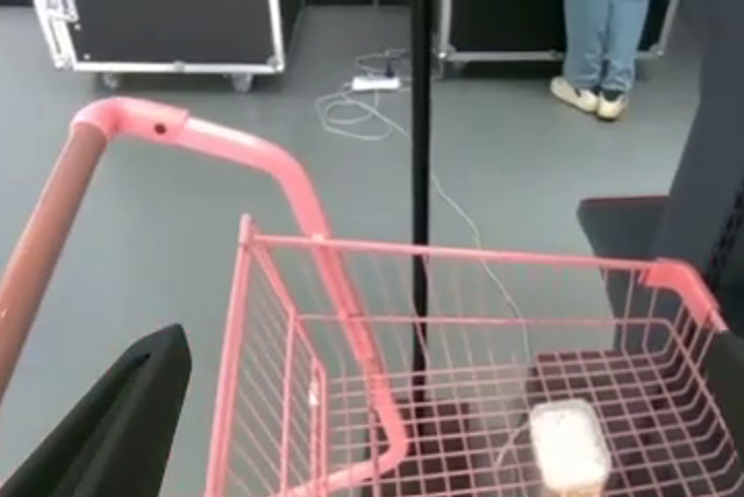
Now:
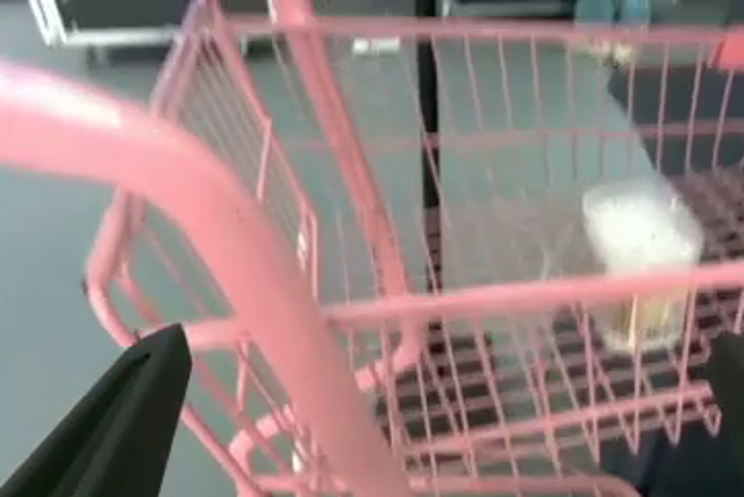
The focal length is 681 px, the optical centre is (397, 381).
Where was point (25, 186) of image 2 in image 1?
hidden
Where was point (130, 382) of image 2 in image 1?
on the gripper
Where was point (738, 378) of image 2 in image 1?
on the gripper
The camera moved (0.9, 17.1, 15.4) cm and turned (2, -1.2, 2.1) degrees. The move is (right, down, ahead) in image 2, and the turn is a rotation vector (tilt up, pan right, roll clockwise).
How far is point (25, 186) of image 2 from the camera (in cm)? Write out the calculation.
Same point in image 1: hidden, so can't triangulate
Depth ≈ 172.5 cm
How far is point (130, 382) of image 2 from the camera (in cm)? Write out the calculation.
Same point in image 1: it moves with the camera, so can't triangulate
Depth ≈ 11.1 cm
